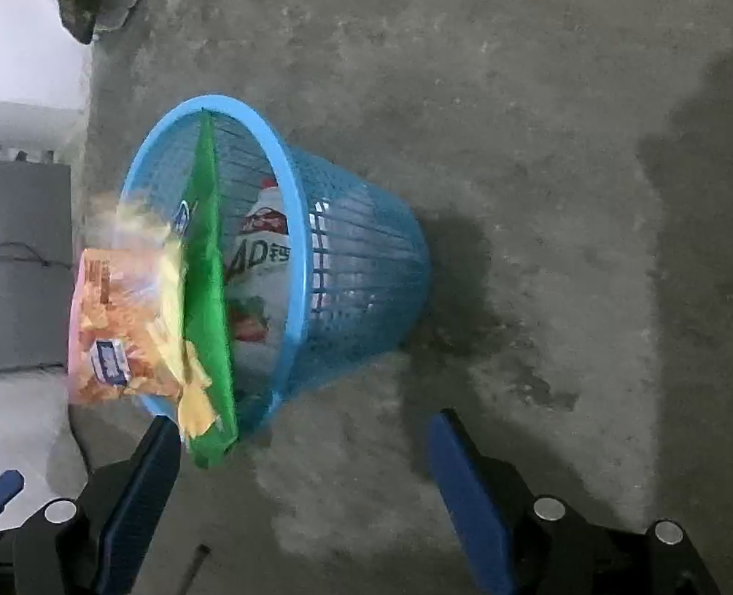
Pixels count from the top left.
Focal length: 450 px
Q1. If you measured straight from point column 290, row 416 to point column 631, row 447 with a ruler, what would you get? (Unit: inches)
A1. 15

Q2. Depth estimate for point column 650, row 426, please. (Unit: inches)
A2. 12

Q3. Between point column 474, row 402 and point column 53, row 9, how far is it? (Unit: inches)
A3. 56

